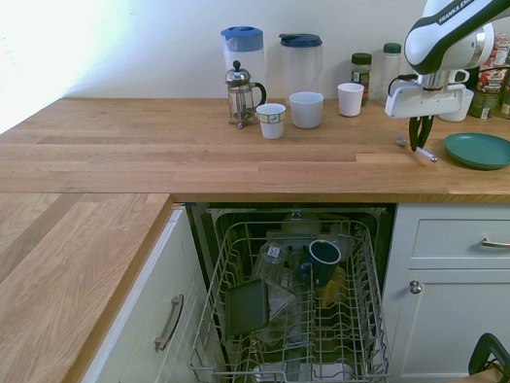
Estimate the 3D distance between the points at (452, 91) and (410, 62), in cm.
21.5
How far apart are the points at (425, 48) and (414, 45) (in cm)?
2.7
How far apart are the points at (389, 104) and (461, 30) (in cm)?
26.6
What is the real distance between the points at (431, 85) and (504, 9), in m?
0.274
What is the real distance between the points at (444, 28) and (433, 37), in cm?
2.5
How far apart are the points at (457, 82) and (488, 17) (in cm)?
27.9
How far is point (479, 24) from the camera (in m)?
0.621
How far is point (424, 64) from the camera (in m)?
0.725
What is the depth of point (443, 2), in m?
0.765
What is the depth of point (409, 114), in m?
0.911
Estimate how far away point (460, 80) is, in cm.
87.8
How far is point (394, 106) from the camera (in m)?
0.887
